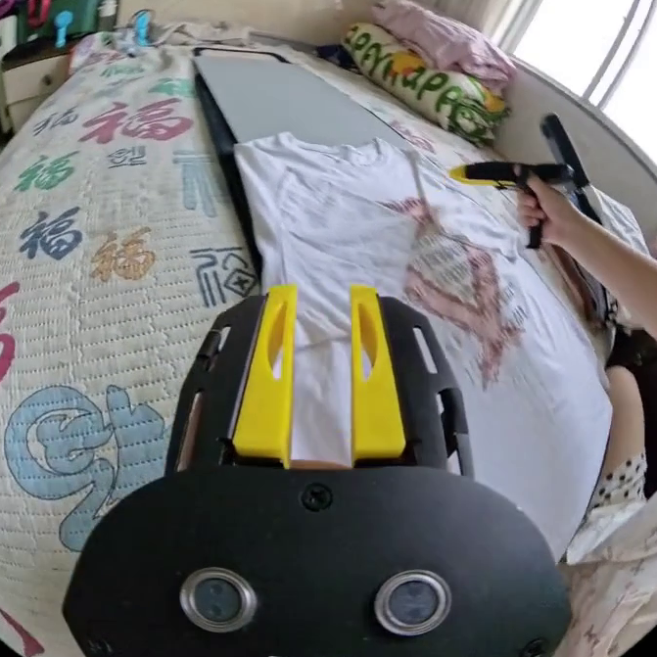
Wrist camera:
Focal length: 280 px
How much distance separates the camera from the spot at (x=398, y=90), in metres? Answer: 1.447 m from the camera.
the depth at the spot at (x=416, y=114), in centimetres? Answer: Maybe 144.6 cm.
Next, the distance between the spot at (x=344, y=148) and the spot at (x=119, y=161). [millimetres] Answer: Looks like 545 mm.
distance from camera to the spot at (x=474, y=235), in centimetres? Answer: About 61.6 cm from the camera.
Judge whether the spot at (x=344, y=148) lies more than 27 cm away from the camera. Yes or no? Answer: yes
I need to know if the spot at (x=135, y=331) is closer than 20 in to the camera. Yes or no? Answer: yes
